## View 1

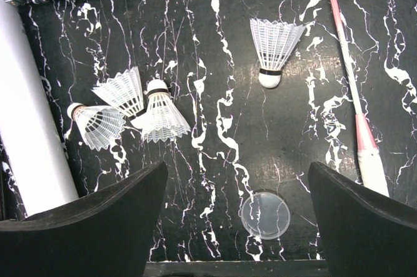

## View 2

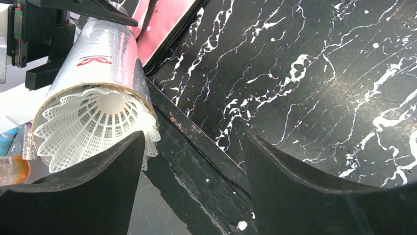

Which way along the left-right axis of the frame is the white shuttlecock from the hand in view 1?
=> Right.
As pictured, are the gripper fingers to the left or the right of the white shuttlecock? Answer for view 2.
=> Right.
